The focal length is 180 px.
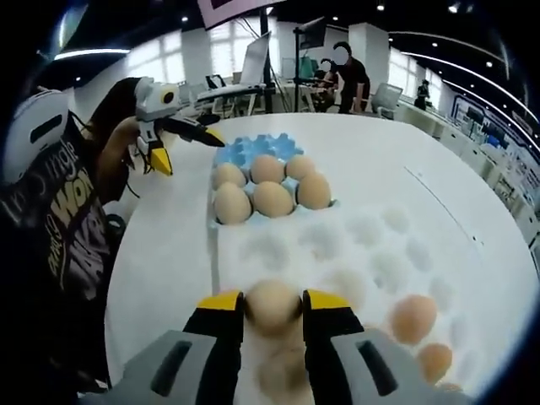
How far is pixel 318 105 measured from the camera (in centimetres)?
217.4

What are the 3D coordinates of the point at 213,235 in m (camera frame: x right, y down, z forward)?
(-0.072, 0.034, 0.208)

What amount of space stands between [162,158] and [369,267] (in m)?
0.291

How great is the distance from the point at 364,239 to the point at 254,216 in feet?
0.400

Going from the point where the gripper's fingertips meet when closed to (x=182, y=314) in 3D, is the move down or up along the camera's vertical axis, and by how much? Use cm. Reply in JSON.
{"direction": "down", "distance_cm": 4.8}

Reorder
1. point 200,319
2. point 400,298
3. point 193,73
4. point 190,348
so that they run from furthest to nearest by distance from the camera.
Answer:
point 193,73, point 400,298, point 200,319, point 190,348

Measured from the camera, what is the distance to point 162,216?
0.235 metres

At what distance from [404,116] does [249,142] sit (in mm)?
2880

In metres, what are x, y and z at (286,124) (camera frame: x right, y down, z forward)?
(0.043, -0.264, 0.517)

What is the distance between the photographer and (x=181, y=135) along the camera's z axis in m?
0.301

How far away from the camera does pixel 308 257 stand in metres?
0.155

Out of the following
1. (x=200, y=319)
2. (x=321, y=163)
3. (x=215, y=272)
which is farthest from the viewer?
(x=321, y=163)

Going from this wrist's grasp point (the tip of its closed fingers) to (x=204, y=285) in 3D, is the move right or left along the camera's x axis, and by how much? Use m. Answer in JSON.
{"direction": "left", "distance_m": 0.080}

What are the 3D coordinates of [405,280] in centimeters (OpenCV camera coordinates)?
(13.4, 7.3, 13.3)

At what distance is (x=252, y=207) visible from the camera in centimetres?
20.2

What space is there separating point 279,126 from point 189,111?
361.3 centimetres

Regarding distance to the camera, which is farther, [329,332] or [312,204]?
[312,204]

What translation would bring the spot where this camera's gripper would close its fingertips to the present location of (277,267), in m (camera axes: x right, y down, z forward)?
(-0.007, -0.004, 0.021)

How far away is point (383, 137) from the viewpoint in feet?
1.559

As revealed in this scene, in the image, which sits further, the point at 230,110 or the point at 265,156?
the point at 230,110

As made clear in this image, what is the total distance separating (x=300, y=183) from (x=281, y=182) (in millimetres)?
26

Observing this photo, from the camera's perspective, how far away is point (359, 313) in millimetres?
112

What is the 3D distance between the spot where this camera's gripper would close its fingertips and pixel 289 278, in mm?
14

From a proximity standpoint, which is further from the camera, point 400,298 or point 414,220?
point 414,220

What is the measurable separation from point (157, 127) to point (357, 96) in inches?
91.03

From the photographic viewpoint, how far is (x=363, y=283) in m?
0.133

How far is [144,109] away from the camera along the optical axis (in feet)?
0.680
